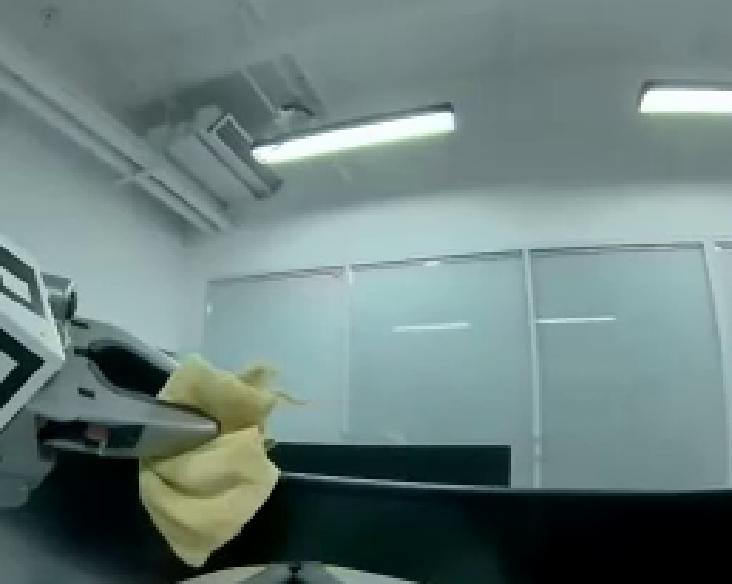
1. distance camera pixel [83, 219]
Looks like 240.4 centimetres.
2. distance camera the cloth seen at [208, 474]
Looks like 23.2 centimetres.
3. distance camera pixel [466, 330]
Looks like 267.7 centimetres.
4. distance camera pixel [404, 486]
Looks like 19.4 centimetres.
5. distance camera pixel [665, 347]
Looks like 234.0 centimetres.
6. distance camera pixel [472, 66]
Looks like 287.0 centimetres.
